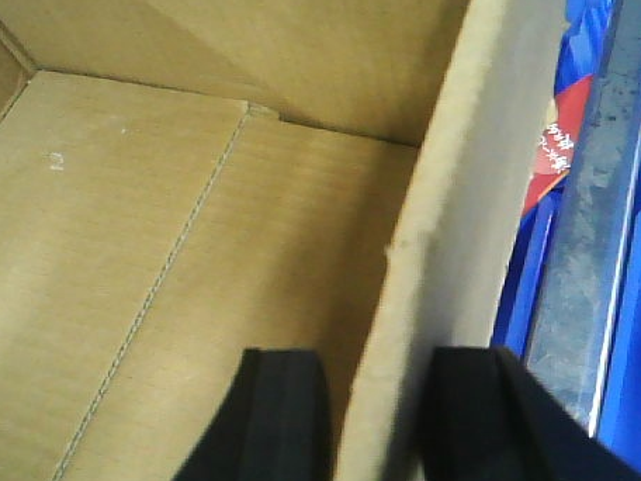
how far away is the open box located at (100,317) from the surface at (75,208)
About 6.4 centimeters
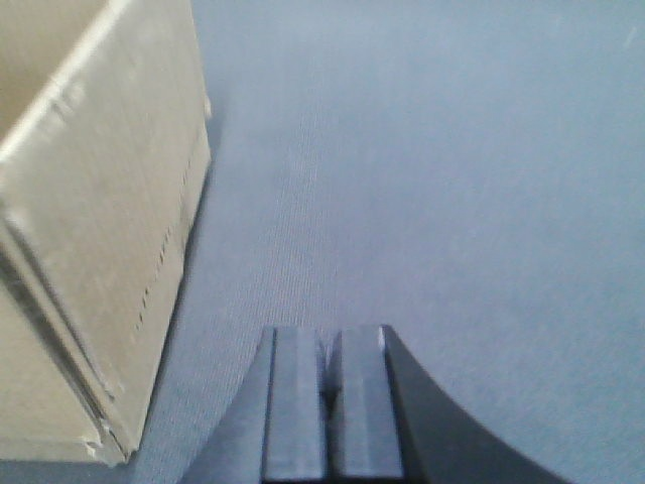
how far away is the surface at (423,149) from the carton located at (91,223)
About 34.9 centimeters
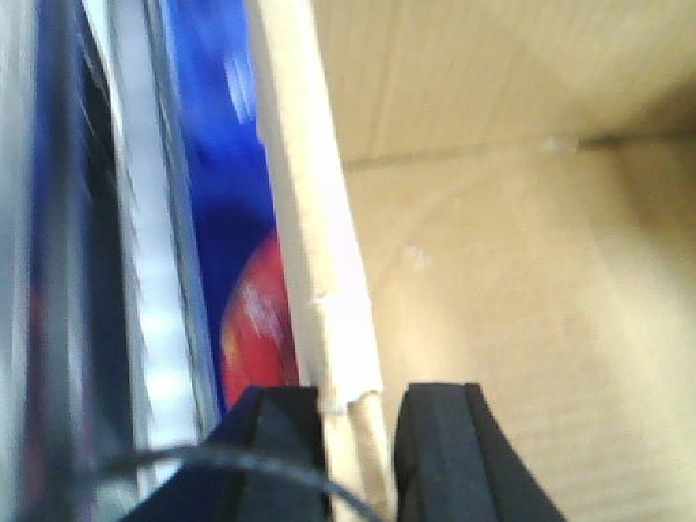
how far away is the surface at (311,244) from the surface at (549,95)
About 25.2 centimeters
